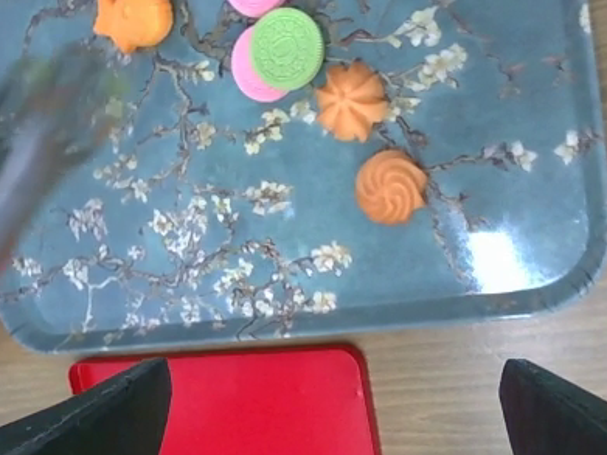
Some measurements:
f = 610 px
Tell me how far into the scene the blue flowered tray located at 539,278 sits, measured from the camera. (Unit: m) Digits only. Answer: 0.320
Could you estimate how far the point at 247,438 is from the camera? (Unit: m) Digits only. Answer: 0.421
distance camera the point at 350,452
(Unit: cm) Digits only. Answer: 38.8
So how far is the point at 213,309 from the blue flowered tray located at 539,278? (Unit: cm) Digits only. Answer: 21.3
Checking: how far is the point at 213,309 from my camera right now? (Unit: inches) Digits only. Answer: 16.3
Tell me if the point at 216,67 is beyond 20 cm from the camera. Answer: yes
